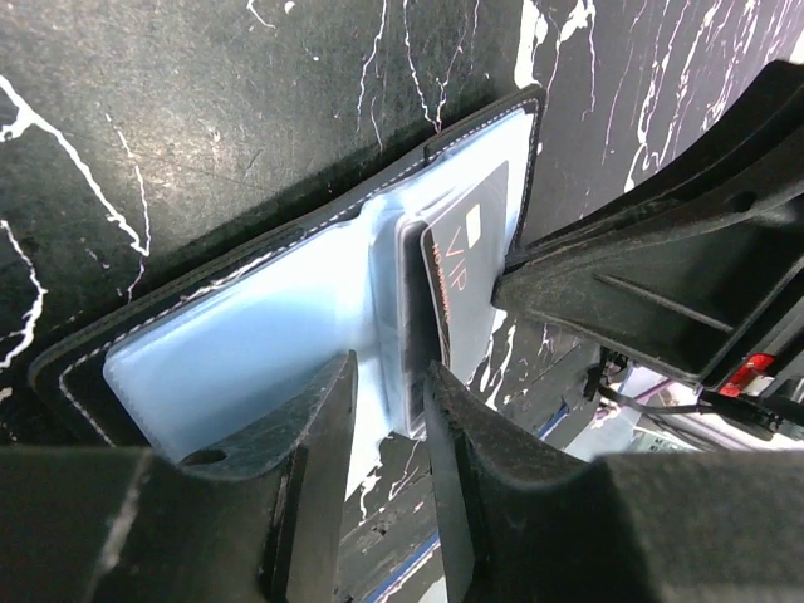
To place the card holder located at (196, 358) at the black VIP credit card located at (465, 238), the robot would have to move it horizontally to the right in the image.
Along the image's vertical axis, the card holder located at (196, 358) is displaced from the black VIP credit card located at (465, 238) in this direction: down.
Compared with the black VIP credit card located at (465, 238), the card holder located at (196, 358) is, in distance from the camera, closer.
